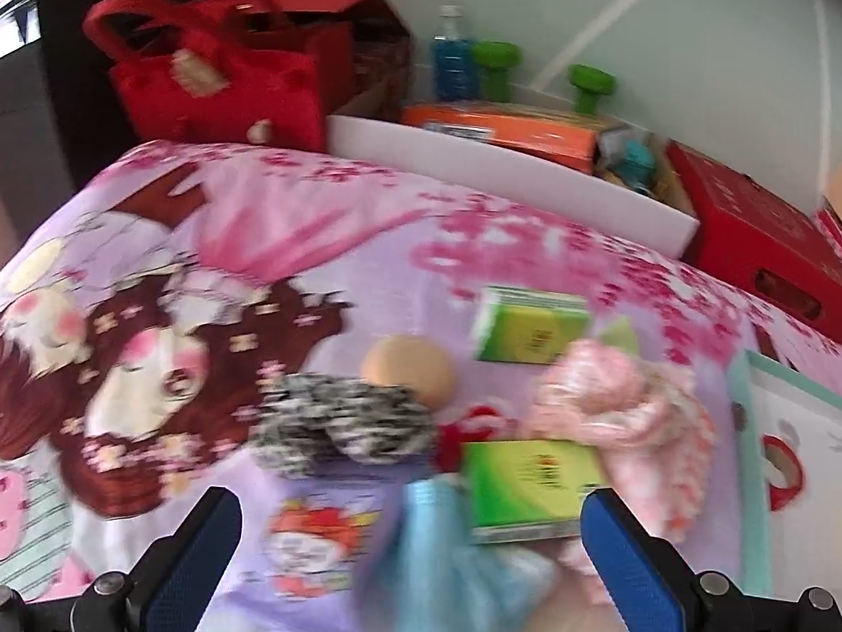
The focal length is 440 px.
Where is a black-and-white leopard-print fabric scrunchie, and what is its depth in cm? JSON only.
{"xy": [312, 416], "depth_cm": 17.8}
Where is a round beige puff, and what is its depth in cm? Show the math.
Location: (411, 362)
Edges: (372, 348), (454, 386)
Span in the image = sqrt((454 - 372)^2 + (386 - 348)^2) = 90 px
Real span: about 5.0 cm
Depth = focal length * real span / span in the image = 440 * 5.0 / 90 = 24.4 cm
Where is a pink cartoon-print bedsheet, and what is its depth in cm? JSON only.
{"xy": [108, 375], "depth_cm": 22.9}
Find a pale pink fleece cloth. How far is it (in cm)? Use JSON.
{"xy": [637, 410], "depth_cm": 18.0}
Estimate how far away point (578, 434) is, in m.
0.19
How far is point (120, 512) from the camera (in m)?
0.18
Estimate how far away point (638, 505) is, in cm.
17.8
